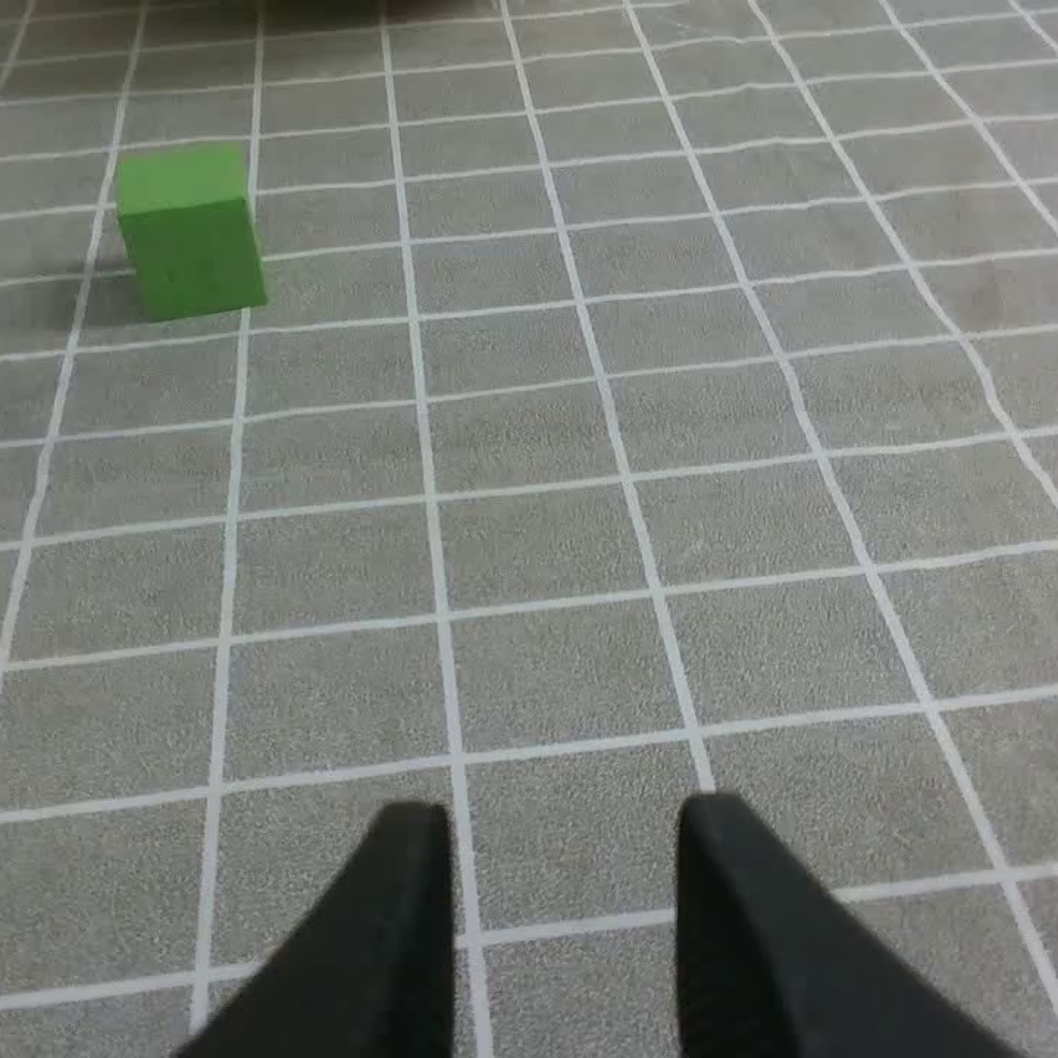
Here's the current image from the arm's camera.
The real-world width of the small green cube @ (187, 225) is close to 3.3 centimeters.
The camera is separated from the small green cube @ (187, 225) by 34.9 centimeters.
